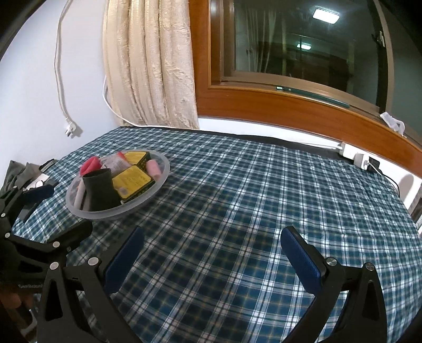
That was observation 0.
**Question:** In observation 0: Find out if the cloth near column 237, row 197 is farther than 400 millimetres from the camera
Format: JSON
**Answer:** {"estimate": false}

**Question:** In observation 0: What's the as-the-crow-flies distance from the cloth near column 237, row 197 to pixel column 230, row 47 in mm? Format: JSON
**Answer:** {"estimate_mm": 593}

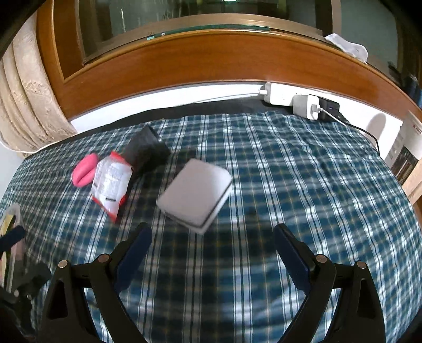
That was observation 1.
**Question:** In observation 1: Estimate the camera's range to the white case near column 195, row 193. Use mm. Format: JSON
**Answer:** {"estimate_mm": 145}

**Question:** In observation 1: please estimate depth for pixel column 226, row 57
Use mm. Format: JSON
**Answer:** {"estimate_mm": 253}

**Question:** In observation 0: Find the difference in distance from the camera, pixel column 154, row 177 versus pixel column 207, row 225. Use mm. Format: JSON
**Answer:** {"estimate_mm": 52}

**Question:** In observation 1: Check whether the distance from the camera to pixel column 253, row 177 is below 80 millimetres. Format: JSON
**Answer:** {"estimate": false}

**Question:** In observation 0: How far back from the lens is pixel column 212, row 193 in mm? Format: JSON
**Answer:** {"estimate_mm": 287}

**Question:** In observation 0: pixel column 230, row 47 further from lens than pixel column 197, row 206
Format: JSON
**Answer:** {"estimate": true}

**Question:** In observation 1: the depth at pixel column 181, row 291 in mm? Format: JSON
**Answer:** {"estimate_mm": 109}

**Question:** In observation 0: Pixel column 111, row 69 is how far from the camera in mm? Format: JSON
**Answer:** {"estimate_mm": 483}

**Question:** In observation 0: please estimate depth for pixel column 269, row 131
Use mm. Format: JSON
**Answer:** {"estimate_mm": 507}

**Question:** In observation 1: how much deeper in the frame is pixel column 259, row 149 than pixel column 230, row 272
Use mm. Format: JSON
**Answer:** {"estimate_mm": 104}

